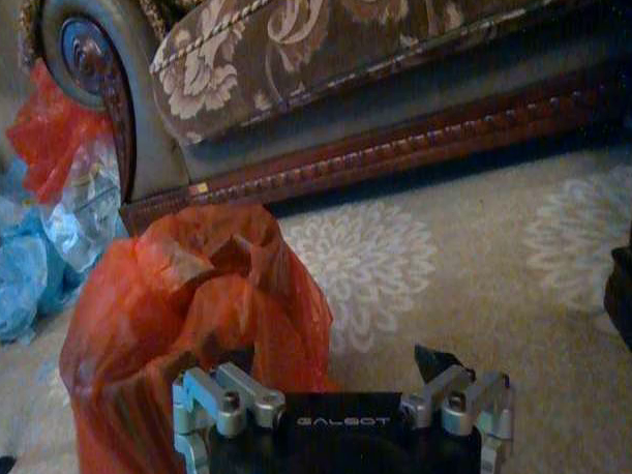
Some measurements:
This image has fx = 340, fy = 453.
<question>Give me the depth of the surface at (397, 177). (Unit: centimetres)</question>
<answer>96.7 cm.</answer>
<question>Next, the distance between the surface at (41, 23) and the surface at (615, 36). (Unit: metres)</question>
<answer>It comes to 1.272 m.</answer>
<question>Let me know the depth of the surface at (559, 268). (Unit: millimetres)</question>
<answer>559 mm or so.</answer>
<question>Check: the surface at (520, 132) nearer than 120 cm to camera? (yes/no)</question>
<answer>Yes</answer>
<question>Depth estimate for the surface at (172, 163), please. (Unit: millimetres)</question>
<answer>It's about 930 mm away.</answer>
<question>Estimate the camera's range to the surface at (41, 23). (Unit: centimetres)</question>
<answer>Looks like 83.7 cm.</answer>
